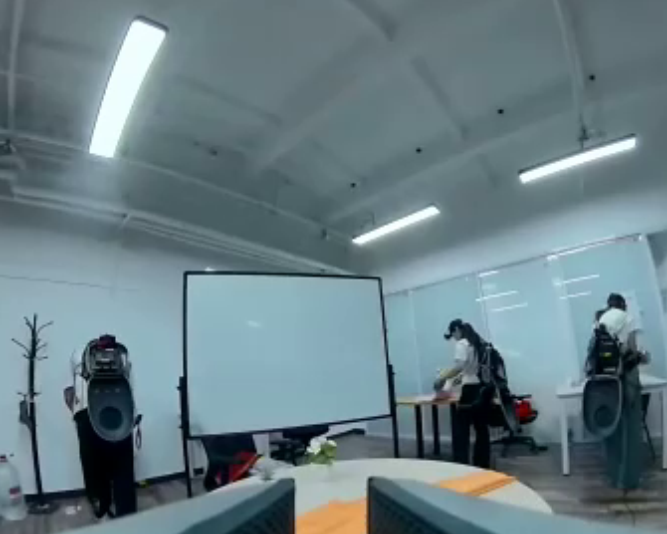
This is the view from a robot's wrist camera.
So how far away from us is the white projection screen at pixel (283, 351) in this picture?
[a] 0.90 m
[b] 1.59 m
-> b
Checking: how far is the surface at (500, 301) from my camera right now?
[a] 1.96 m
[b] 1.02 m
[c] 3.76 m
[d] 0.53 m
-> c
I'd like the distance from the camera to the surface at (126, 425).
[a] 1.56 m
[b] 3.34 m
-> a
Quick sanity check: the surface at (237, 204) more than 3 m out from the camera?
[a] No
[b] Yes
-> b
